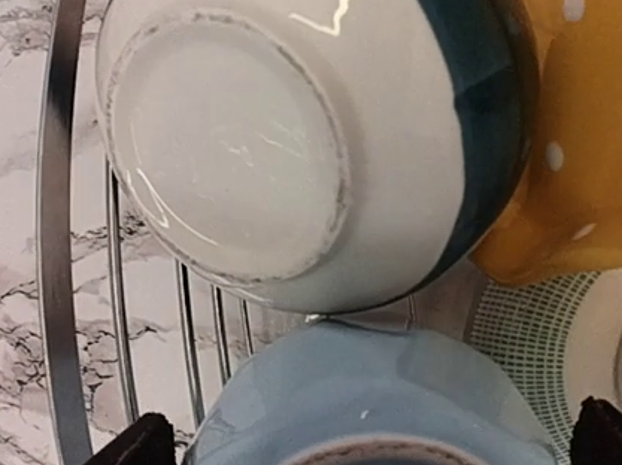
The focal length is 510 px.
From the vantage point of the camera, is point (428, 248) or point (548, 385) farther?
point (548, 385)

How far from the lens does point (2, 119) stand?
9.33 inches

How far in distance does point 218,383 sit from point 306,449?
0.147 m

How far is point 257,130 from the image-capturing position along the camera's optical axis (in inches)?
3.48

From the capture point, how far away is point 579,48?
0.330 ft

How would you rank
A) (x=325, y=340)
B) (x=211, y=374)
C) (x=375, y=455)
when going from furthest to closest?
(x=211, y=374)
(x=325, y=340)
(x=375, y=455)

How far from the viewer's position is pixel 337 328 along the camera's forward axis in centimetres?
9.8

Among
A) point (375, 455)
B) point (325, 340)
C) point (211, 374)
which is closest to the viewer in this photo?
point (375, 455)

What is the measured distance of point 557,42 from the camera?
10.8 centimetres

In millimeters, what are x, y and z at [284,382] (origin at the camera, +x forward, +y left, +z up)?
(84, 5, -25)

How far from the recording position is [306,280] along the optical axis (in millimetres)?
104

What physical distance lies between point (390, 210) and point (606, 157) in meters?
0.049

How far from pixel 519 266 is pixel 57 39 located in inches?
5.07

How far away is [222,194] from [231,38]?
30mm

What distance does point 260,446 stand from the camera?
73 millimetres

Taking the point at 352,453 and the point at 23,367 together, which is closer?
the point at 352,453

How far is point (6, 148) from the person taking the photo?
23.4cm

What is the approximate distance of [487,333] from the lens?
6.35 inches

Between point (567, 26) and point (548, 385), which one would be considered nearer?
point (567, 26)

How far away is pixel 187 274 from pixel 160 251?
1.6cm

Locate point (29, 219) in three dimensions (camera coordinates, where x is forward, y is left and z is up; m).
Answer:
(0.227, 0.138, 0.003)

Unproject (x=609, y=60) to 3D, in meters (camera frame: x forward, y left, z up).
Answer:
(0.091, -0.063, 0.036)

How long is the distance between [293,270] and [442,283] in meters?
0.119
